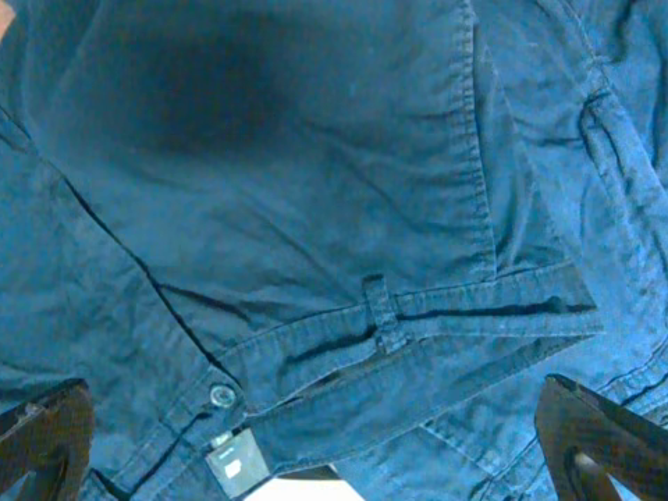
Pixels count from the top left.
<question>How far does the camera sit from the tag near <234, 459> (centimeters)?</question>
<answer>Somewhere near 26.5 centimeters.</answer>
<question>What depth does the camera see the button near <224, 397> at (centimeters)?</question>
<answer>It's roughly 25.8 centimeters from the lens.</answer>
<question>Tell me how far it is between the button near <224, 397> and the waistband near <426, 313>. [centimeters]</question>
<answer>Approximately 12.5 centimeters.</answer>
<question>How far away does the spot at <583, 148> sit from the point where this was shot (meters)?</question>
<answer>0.271 meters or so.</answer>
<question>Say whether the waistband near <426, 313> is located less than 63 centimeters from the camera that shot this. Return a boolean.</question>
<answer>True</answer>
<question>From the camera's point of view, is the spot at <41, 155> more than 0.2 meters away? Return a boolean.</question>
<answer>True</answer>
